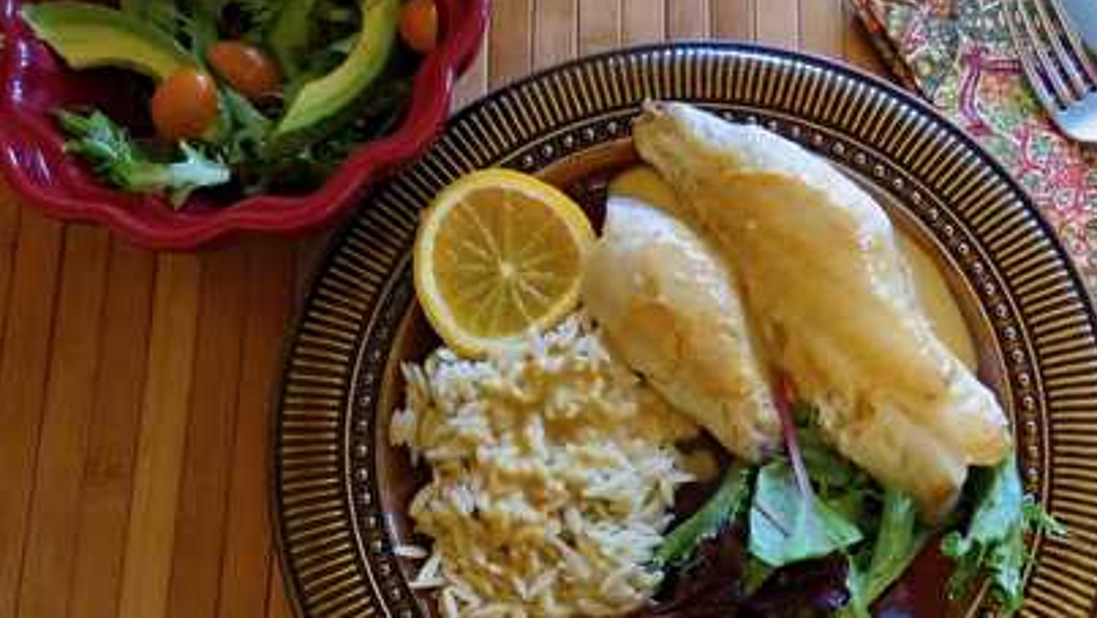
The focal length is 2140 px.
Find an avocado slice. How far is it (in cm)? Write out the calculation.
Position in the image: (104, 39)
Edge pixels: (23, 14), (194, 63)
Apparent span = √((194 − 23)² + (63 − 14)²) = 178 px
Physical span ≈ 5.6 cm
Depth = focal length × physical span ÷ apparent span = 2140 × 5.6 ÷ 178 = 67.3 cm
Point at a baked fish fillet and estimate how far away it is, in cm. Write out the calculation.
Position in the image: (831, 300)
Edge pixels: (679, 104), (962, 480)
Apparent span = √((962 − 679)² + (480 − 104)²) = 471 px
Physical span ≈ 14.6 cm
Depth = focal length × physical span ÷ apparent span = 2140 × 14.6 ÷ 471 = 66.3 cm
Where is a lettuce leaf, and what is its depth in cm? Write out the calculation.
Position in the image: (793, 521)
Edge pixels: (755, 494), (842, 548)
Apparent span = √((842 − 755)² + (548 − 494)²) = 102 px
Physical span ≈ 3.1 cm
Depth = focal length × physical span ÷ apparent span = 2140 × 3.1 ÷ 102 = 65.0 cm
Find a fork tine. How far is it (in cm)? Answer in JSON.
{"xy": [1057, 42], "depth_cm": 73.2}
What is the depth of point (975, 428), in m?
0.651
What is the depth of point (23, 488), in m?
0.705
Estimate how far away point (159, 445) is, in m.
0.711
